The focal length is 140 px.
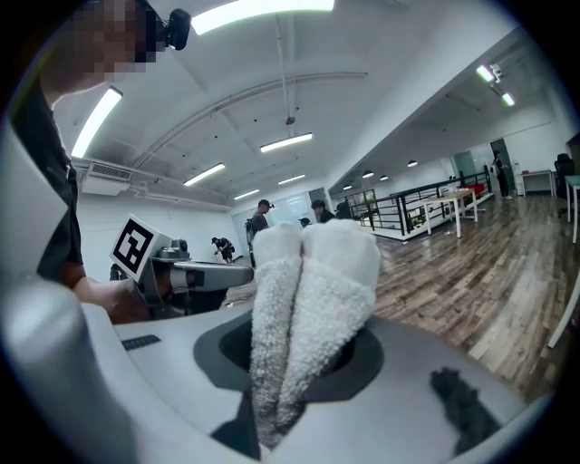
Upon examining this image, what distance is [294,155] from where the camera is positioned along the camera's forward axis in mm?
5198

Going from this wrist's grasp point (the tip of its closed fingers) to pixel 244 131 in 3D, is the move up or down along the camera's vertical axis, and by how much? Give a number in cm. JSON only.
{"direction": "up", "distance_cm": 269.6}

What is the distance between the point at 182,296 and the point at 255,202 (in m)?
6.71

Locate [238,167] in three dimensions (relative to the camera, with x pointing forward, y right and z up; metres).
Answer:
(4.682, -2.050, 2.541)

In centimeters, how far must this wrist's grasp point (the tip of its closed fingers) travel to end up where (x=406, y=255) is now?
265.3

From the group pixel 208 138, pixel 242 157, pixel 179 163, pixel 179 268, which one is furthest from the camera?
pixel 242 157

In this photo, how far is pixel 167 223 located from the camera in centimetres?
323.3

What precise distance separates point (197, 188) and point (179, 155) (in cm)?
184.1

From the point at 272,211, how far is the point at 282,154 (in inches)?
107.67

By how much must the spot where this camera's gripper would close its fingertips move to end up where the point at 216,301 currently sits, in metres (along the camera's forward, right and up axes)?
(0.063, -0.103, -0.044)

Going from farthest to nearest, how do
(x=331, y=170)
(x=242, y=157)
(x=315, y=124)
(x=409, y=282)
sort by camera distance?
(x=331, y=170) > (x=242, y=157) > (x=315, y=124) > (x=409, y=282)

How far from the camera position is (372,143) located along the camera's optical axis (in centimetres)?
244.0

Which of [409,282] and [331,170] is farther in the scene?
[331,170]

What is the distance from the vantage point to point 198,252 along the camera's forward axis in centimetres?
428.1

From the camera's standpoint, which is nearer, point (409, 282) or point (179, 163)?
point (409, 282)

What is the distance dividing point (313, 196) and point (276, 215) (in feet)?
6.54

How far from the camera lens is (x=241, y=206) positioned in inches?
253.50

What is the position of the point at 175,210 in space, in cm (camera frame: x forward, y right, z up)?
(360.6, -382.3, 76.0)

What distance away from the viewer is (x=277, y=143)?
269.1 cm

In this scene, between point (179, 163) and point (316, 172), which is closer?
point (179, 163)

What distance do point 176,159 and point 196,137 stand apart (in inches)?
38.73

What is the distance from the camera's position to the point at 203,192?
4649mm

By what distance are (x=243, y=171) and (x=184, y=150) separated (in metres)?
2.71

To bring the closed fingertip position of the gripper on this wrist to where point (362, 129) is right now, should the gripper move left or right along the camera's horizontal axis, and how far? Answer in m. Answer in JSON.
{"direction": "right", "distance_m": 1.650}

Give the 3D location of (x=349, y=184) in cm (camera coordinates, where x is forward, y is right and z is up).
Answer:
(564.0, 252.5, 221.7)

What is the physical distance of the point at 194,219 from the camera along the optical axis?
4395 millimetres

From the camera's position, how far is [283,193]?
252.92 inches
